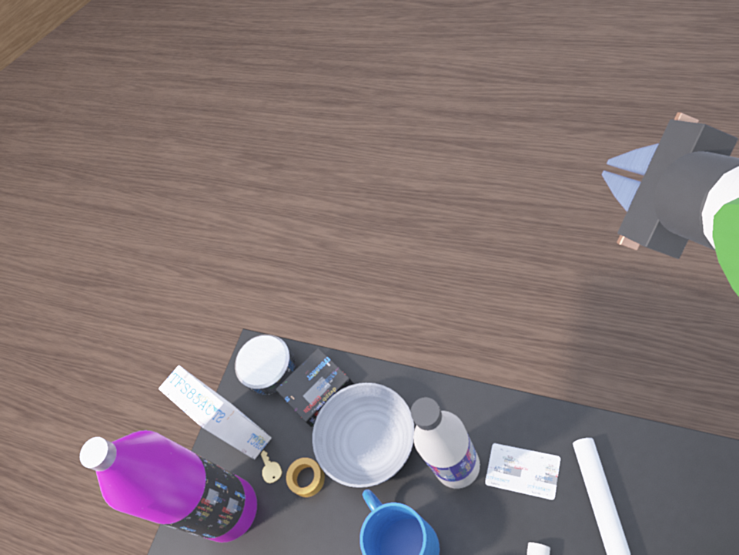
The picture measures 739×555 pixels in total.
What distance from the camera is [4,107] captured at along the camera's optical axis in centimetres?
305.0

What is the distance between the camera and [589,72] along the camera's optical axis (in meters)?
2.308

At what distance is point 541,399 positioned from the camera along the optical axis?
0.900 metres

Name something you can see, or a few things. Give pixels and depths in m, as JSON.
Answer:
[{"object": "mug", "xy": [396, 530], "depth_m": 0.864}]

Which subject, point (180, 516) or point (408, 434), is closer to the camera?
point (180, 516)

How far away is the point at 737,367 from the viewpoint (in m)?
1.737

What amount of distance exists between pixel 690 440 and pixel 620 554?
17.0 centimetres

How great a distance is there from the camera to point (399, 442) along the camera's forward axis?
2.995 feet

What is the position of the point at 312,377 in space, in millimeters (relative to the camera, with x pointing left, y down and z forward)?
(81, 143, 971)

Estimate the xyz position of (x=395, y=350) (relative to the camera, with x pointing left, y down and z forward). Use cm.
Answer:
(-7.6, 21.5, 200.0)

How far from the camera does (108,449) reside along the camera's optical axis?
0.674 metres

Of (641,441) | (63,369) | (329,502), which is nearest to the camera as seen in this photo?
(641,441)

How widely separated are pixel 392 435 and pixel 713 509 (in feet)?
1.301

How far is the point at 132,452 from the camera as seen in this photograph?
0.705 meters

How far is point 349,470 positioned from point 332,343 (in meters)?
1.160

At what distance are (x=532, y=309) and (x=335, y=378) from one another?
44.05 inches

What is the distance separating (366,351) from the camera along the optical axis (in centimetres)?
202.2

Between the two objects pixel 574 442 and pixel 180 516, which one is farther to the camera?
pixel 574 442
